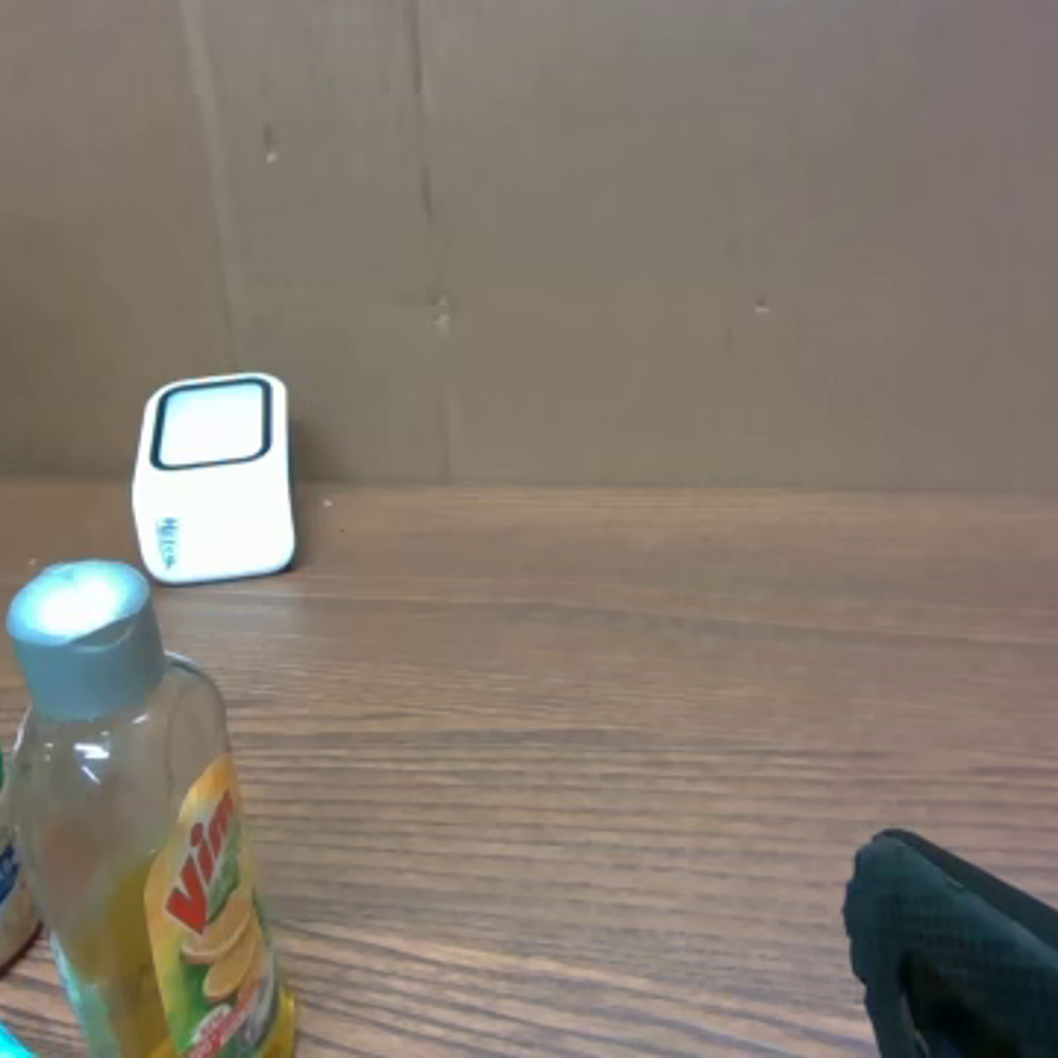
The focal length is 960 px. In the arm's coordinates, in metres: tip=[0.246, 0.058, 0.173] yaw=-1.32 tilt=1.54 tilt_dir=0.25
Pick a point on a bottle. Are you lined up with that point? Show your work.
Bottle: at (124, 789)
Where the gripper would land, going straight down: below the image
Error right in the image: about -0.067 m
Error up in the image: about 0.094 m
Image right, in the arm's axes = (cos(yaw), sin(yaw)) = (cos(-1.32), sin(-1.32)) = (0.248, -0.969)
Image up, in the arm's axes = (-sin(yaw), cos(yaw)) = (0.969, 0.248)
Move = error right * image right + error up * image up = -0.067 * (0.248, -0.969) + 0.094 * (0.969, 0.248) = (0.074, 0.088) m
New position = tip + move = (0.246, 0.058) + (0.074, 0.088) = (0.320, 0.146) m
Distance to move = sqrt(0.074^2 + 0.088^2) = 0.115 m
Lined up (within 0.02 m)? 0.115 >= 0.02, so no
